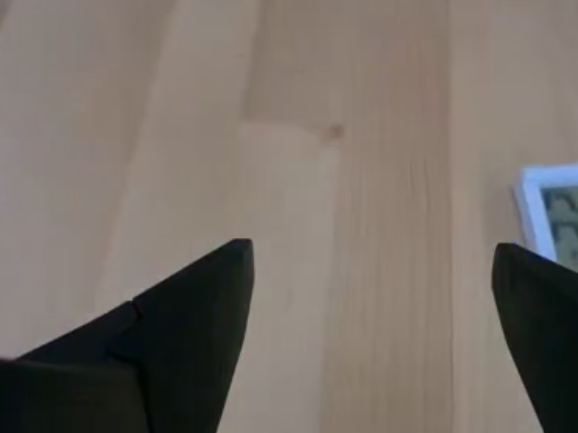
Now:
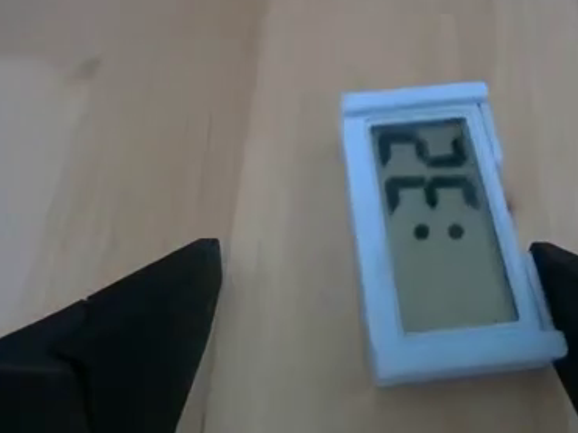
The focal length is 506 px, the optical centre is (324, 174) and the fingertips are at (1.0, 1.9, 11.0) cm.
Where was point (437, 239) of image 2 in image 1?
out of view
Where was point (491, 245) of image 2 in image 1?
out of view
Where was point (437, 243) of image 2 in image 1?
out of view
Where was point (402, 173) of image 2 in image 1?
[561, 218]
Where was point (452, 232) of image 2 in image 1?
out of view
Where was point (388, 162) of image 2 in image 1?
[552, 211]
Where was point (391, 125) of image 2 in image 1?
[553, 188]
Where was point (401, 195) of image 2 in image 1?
[561, 232]
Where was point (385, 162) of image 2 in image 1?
[550, 211]
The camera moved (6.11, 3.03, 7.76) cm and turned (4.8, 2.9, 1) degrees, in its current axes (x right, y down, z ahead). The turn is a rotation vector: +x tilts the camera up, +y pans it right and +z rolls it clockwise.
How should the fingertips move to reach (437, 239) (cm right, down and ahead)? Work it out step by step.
Match in image 1: out of view, so can't triangulate
Estimated depth ~ 10.1 cm
Right of the camera = (x - centre x) * depth / focal length = (437 - 324) * 10.1 / 506 = 2.3 cm
Down from the camera = (y - centre y) * depth / focal length = (239 - 174) * 10.1 / 506 = 1.3 cm
Offset = (right, down, depth) - fingertips = (2.3, 1.3, 10.1) - (1.0, 1.9, 11.0) = (1.3, -0.6, -0.9) cm
Would the fingertips close on that exact spot? yes
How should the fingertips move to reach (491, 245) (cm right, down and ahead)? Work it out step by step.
Match in image 1: out of view, so can't triangulate
Estimated depth ~ 10.0 cm
Right of the camera = (x - centre x) * depth / focal length = (491 - 324) * 10.0 / 506 = 3.3 cm
Down from the camera = (y - centre y) * depth / focal length = (245 - 174) * 10.0 / 506 = 1.4 cm
Offset = (right, down, depth) - fingertips = (3.3, 1.4, 10.0) - (1.0, 1.9, 11.0) = (2.3, -0.5, -1.0) cm
Would the fingertips close on that exact spot? maybe
